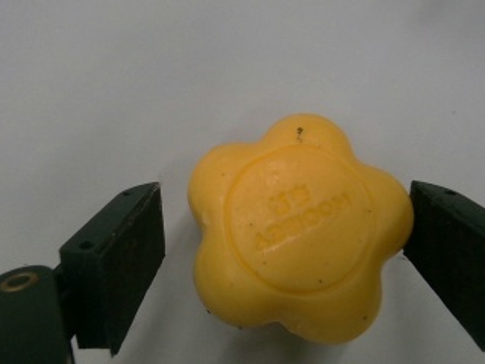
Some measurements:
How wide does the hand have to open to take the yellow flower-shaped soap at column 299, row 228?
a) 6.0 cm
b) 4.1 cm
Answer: a
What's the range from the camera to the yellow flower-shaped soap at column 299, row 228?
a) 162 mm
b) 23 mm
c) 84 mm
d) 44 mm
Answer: c
